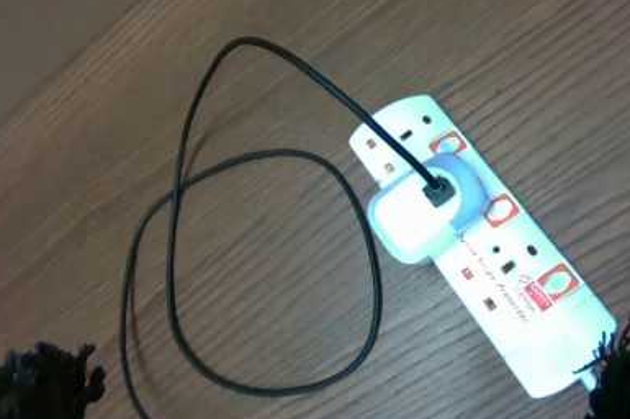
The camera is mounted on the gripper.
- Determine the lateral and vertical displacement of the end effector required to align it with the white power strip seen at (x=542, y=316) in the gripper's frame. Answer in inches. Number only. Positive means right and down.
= [4.5, 5.1]
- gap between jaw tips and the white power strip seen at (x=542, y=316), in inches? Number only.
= 9.7
